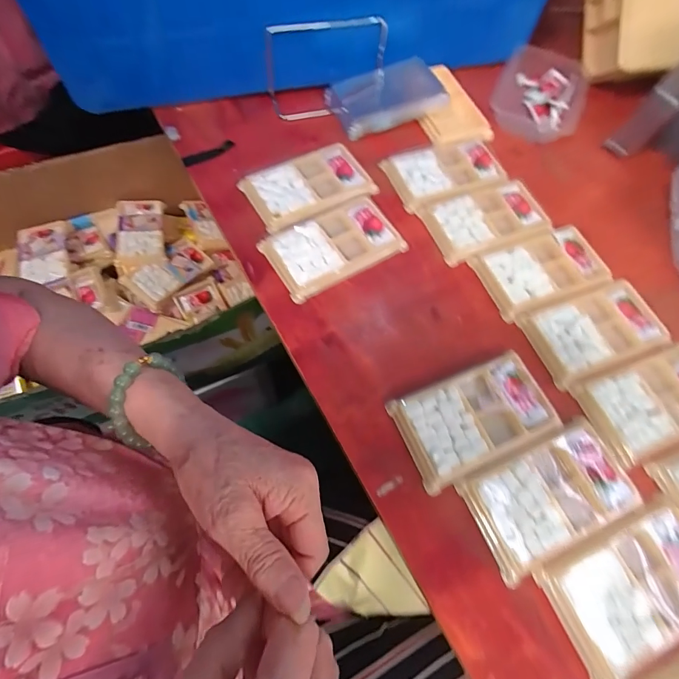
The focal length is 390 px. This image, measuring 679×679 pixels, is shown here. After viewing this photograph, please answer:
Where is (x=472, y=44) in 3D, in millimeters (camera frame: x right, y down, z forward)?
(192, -426, 559)

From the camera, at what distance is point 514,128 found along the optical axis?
0.513 meters

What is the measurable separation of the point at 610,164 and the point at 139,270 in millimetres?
697

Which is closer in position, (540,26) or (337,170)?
(337,170)

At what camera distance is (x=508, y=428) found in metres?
0.334

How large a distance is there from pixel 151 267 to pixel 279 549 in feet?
1.848

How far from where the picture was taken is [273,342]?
0.667 m

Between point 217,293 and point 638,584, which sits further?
point 217,293

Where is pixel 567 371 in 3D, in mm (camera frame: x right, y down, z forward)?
(216, 30, 368)

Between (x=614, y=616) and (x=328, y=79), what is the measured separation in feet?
2.095

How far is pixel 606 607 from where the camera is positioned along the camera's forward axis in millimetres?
284

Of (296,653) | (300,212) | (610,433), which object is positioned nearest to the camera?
(296,653)

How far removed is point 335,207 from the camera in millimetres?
424

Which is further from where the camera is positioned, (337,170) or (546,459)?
(337,170)

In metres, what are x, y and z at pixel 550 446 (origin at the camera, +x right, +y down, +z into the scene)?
(0.179, 0.091, 0.329)

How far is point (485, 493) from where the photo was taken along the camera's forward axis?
1.016 ft

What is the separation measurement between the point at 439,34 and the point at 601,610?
66.3cm

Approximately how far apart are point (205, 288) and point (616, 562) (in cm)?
62.6

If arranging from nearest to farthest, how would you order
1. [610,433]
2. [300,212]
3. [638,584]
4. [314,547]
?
[314,547], [638,584], [610,433], [300,212]

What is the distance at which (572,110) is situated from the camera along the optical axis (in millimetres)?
522

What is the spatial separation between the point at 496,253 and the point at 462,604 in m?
0.326

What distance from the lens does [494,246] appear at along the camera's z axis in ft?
1.380

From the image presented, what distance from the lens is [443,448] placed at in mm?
321
